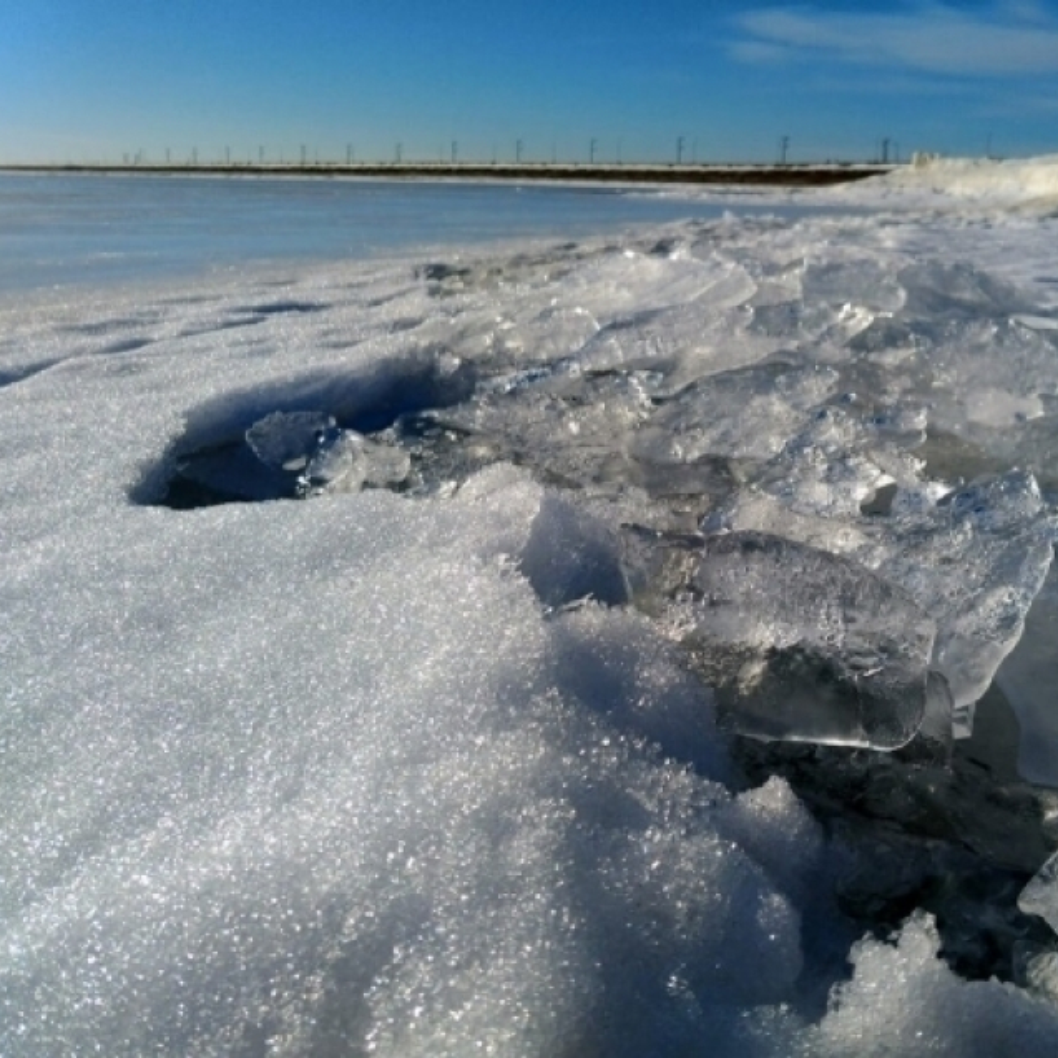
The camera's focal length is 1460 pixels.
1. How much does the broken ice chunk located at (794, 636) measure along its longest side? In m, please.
About 0.200 meters.
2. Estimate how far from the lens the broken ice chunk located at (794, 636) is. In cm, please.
About 80.3 centimeters.
